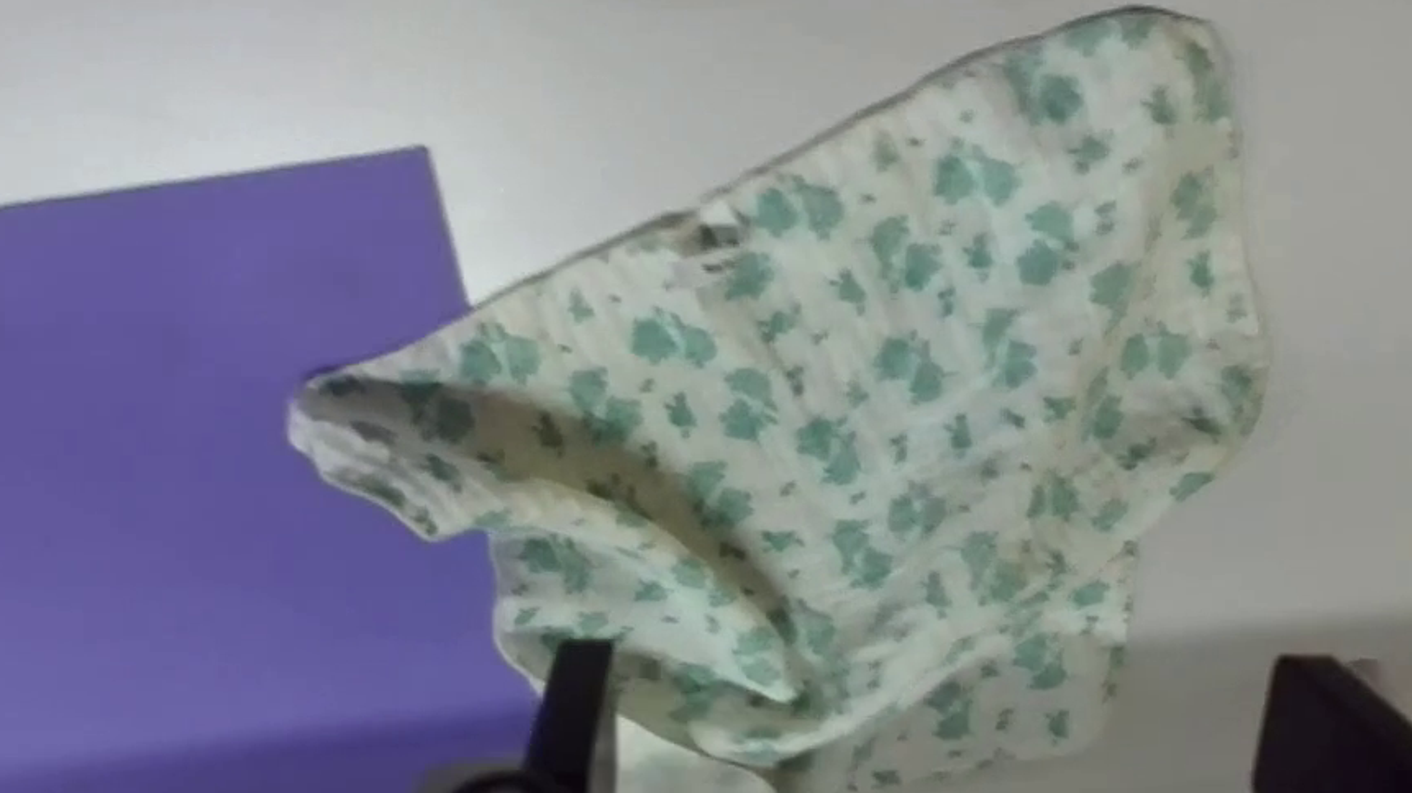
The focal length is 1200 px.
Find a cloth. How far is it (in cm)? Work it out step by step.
Position in the image: (925, 366)
Opposite edges: (506, 656), (1254, 287)
Size in pixels = √((1254 − 506)² + (656 − 287)²) = 834 px
Real size ≈ 27.5 cm
Distance from the camera = focal length × real size / size in pixels = 1200 × 27.5 / 834 = 39.6 cm
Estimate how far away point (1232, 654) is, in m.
0.47
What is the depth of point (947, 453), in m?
0.40
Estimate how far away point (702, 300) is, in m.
0.36
